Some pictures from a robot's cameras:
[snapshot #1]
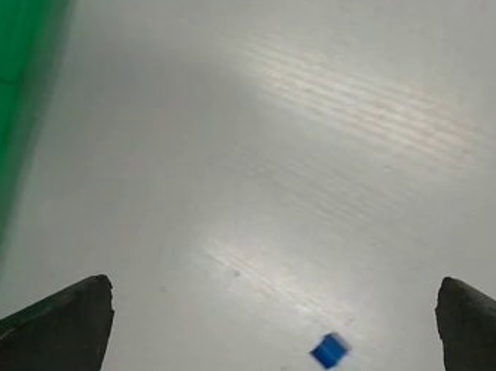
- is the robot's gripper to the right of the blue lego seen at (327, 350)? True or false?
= false
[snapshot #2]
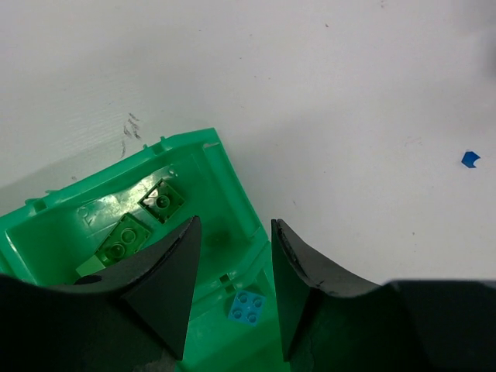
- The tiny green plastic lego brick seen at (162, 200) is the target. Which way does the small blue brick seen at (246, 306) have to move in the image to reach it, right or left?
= left
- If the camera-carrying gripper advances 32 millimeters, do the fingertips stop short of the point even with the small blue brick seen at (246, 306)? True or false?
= false
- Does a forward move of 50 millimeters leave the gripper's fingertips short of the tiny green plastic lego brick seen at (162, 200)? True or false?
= true
